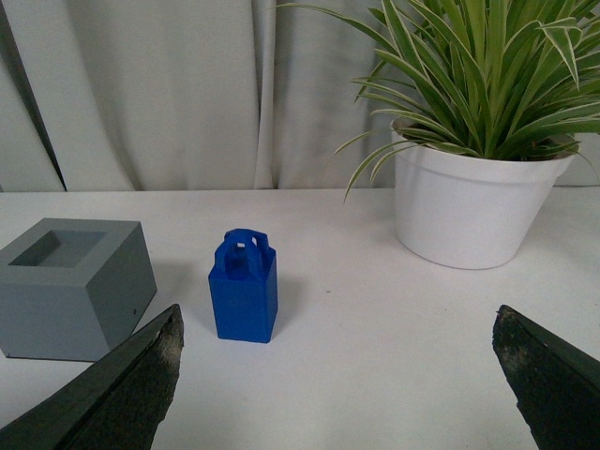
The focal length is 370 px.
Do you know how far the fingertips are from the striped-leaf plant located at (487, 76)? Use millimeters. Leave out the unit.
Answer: 331
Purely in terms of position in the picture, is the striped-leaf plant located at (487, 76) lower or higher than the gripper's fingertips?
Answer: higher
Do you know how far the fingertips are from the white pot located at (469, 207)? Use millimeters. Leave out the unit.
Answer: 309
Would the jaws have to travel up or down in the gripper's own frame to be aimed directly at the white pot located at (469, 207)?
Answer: down
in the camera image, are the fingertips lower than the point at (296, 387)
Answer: no
